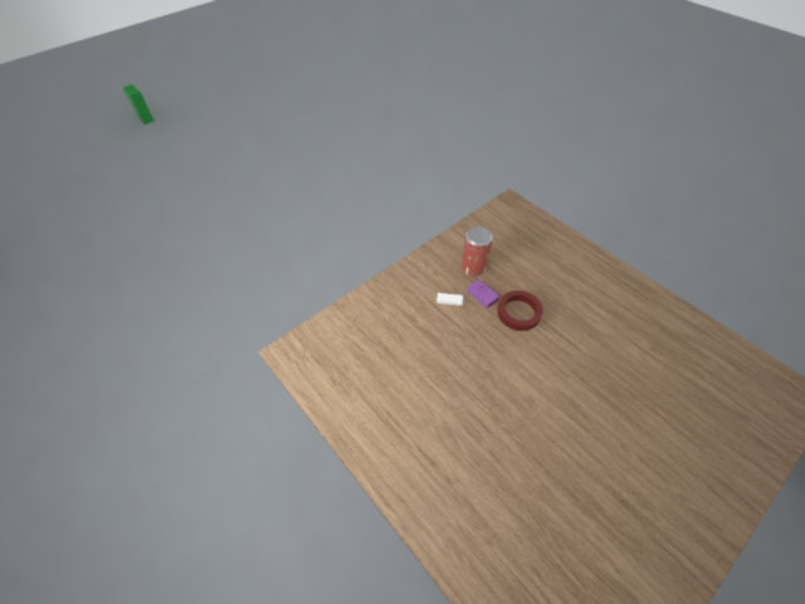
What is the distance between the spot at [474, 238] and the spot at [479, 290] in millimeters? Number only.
132
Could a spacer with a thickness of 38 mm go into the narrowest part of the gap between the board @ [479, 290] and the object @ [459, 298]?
No.
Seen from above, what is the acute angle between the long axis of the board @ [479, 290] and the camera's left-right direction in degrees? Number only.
51
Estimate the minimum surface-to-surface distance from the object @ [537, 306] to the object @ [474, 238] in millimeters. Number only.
92
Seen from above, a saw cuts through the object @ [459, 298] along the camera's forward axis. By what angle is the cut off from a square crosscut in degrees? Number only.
7
